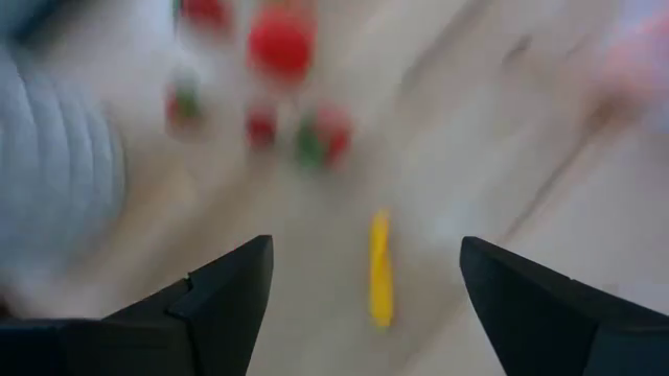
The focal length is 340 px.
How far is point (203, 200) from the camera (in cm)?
23.0
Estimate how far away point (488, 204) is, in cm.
21.3
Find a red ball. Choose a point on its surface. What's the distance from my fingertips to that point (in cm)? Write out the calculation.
Where the fingertips would meet: at (368, 250), depth ~ 11.0 cm
Red ball: at (282, 30), depth ~ 20.3 cm
Forward = object depth - fingertip depth = 20.3 - 11.0 = 9.3 cm
Right of the fingertips ~ -4.3 cm
Down from the fingertips ~ -11.6 cm
Distance = sqrt(forward**2 + right**2 + down**2) = sqrt(9.3**2 + (-4.3)**2 + (-11.6)**2) = 15.5 cm
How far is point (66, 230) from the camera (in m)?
0.206
